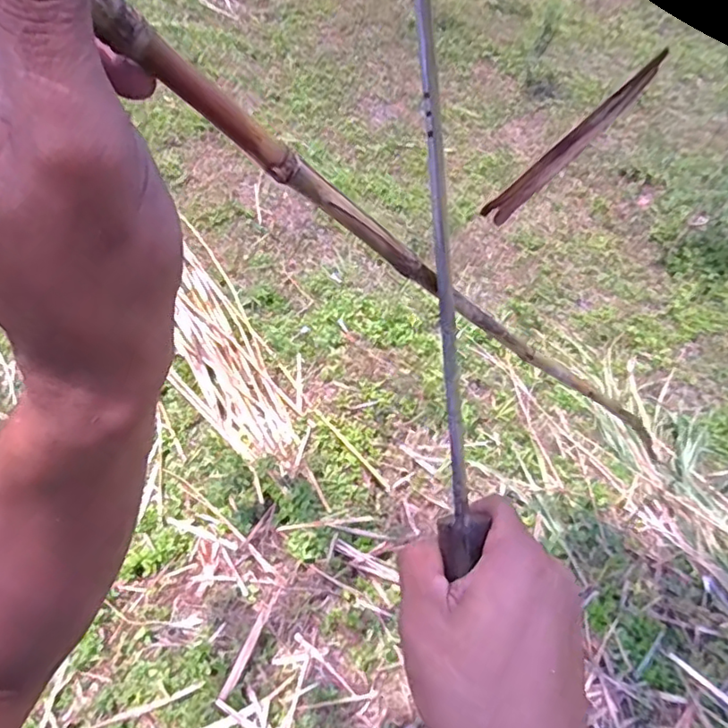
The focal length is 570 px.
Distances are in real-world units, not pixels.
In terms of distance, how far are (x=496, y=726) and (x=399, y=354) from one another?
6.903ft

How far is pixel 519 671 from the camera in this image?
0.225m

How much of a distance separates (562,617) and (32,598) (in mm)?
223

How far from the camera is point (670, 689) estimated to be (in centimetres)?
139.1

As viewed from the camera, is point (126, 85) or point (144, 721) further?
point (144, 721)

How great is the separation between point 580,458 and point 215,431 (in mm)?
1492

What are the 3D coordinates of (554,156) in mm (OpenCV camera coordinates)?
(79, -86, 237)

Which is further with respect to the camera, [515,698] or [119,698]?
[119,698]

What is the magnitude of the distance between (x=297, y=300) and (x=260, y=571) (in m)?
1.463

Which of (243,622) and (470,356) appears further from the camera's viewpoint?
(470,356)

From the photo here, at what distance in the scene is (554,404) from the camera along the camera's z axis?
2.794 meters

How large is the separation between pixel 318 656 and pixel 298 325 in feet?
4.831

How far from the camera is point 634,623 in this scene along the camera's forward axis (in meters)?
1.501

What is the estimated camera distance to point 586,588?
5.091ft

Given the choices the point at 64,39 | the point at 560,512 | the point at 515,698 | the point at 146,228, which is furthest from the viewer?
the point at 560,512

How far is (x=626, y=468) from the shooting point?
104.05 inches

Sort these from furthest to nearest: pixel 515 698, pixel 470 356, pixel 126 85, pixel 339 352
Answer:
pixel 470 356, pixel 339 352, pixel 515 698, pixel 126 85

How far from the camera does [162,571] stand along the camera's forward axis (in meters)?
1.713

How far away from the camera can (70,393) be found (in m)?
0.169

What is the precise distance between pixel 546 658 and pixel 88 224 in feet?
0.737

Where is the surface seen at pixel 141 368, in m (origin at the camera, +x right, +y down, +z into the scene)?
(-0.063, 0.001, 0.164)

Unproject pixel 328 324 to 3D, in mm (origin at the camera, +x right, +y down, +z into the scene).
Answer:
(-155, -175, 2514)

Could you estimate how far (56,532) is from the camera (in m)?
0.218
